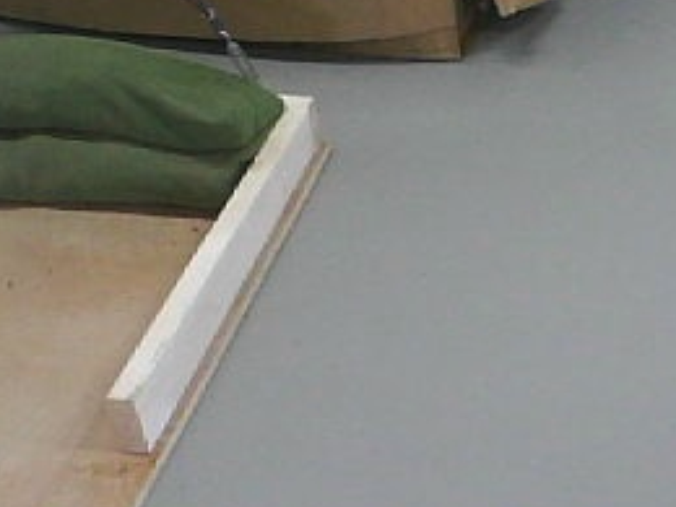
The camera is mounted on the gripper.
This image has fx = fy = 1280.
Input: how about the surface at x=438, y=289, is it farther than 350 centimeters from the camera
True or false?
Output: false
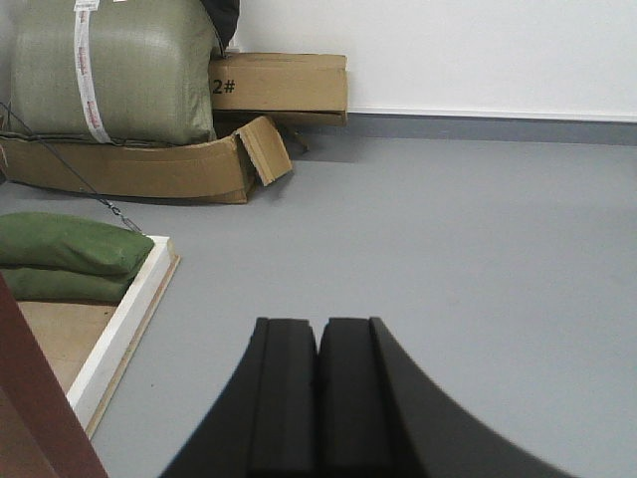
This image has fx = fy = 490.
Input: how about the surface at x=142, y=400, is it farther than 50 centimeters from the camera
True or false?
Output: true
